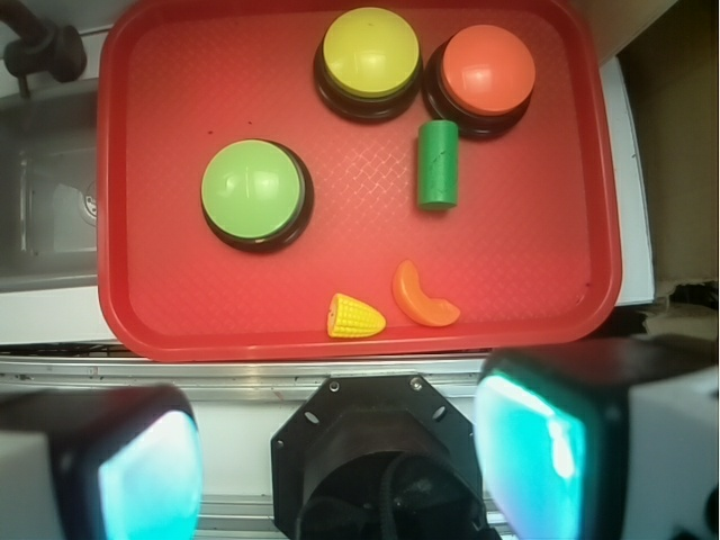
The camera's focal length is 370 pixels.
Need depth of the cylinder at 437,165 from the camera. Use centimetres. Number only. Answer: 27.3
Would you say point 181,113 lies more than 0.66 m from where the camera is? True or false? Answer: False.
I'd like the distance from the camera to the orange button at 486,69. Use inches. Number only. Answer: 10.6
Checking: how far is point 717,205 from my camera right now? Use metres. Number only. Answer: 0.260
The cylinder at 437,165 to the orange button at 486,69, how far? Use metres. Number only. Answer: 0.082
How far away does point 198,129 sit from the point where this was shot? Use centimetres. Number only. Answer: 30.5
